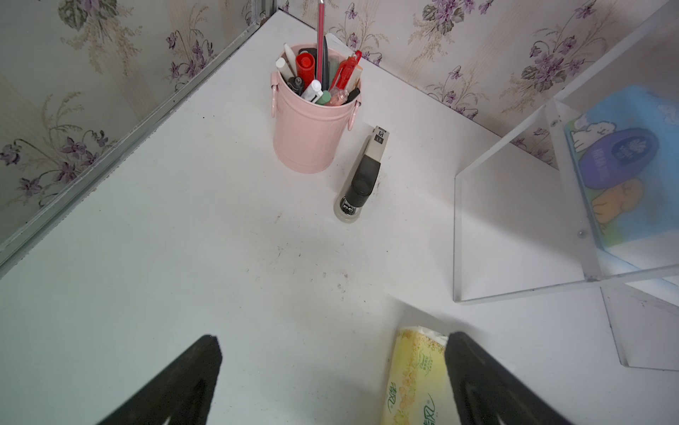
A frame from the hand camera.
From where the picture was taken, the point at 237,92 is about 0.361 m away.
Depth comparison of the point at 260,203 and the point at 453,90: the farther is the point at 453,90.
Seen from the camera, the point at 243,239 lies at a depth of 0.278 m.
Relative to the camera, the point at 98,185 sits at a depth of 0.262 m.
